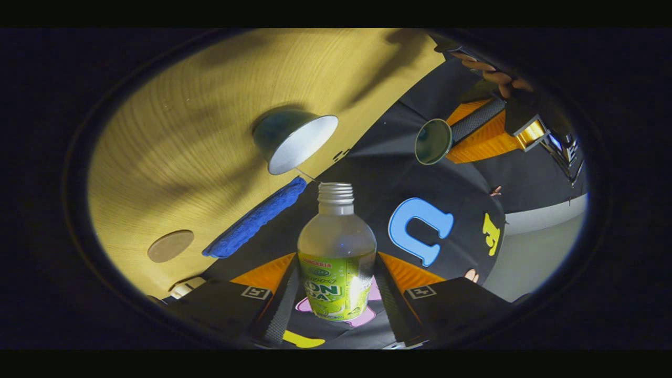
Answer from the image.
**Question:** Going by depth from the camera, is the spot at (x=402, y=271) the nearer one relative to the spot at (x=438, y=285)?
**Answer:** no

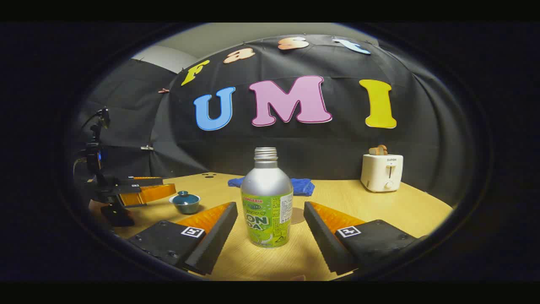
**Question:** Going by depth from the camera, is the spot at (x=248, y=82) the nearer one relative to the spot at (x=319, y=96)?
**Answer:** no

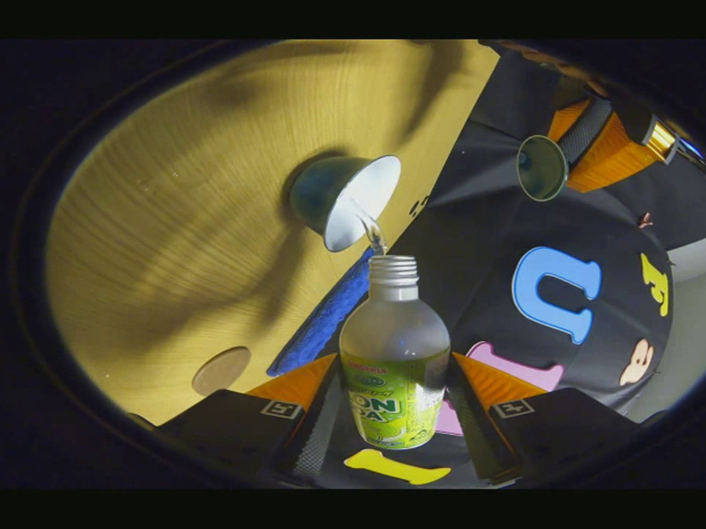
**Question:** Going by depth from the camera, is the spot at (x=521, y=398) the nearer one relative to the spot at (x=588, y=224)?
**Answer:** yes

